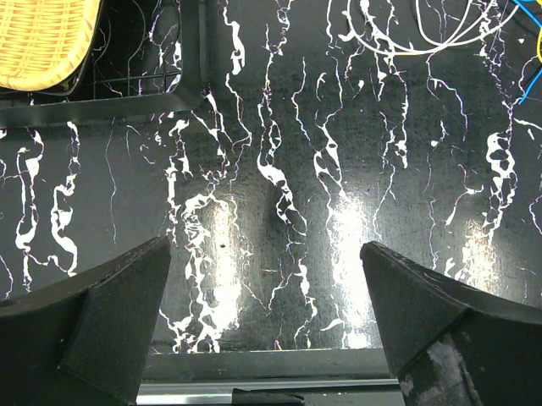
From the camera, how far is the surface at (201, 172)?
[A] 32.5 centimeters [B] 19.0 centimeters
[A] 32.5 centimeters
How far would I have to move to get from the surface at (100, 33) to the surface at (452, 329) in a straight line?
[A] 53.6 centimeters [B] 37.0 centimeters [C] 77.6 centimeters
[B] 37.0 centimeters
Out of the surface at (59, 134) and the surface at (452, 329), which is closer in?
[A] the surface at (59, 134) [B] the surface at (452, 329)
[B] the surface at (452, 329)
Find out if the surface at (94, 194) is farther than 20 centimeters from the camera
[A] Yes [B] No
[A] Yes
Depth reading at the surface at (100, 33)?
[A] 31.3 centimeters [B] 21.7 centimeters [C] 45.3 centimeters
[A] 31.3 centimeters
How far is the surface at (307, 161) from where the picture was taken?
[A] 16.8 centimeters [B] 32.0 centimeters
[B] 32.0 centimeters
